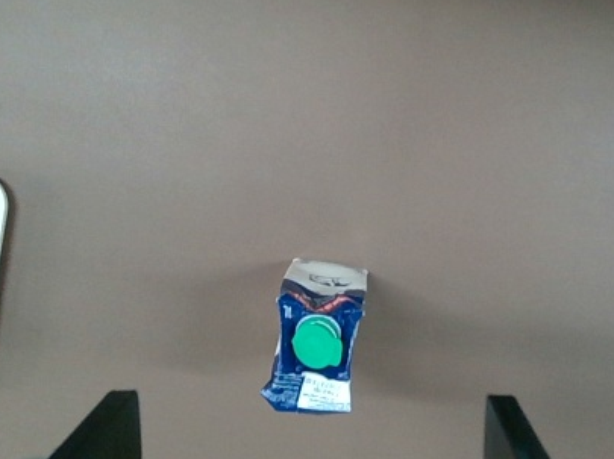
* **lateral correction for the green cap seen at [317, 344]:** left
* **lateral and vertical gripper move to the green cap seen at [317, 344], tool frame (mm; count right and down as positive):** -14, 68
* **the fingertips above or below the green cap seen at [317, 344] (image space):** below
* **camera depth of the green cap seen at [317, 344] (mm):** 400
